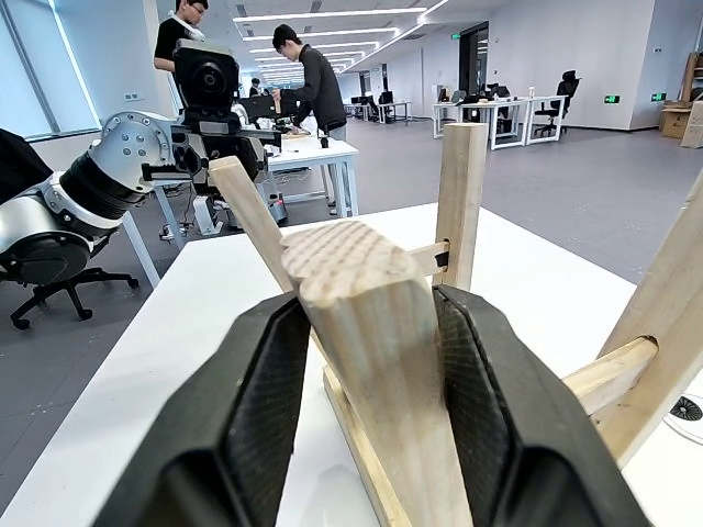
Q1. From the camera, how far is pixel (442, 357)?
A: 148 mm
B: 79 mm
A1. B

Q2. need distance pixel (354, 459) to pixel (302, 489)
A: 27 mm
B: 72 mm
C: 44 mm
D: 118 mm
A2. C

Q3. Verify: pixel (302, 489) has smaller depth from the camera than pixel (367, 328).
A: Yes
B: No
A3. B

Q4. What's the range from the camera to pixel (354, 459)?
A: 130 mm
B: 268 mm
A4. B

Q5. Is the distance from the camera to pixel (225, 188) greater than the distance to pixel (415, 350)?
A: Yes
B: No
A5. A

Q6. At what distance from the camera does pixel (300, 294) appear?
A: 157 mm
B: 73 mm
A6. B

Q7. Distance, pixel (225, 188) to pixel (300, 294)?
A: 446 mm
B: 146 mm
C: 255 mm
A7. B

